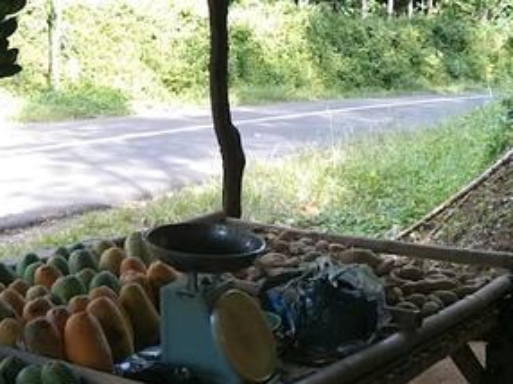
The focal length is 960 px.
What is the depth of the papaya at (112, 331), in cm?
284.8
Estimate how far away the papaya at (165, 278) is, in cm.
327.0
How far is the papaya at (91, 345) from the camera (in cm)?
264.3
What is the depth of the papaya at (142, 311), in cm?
302.7
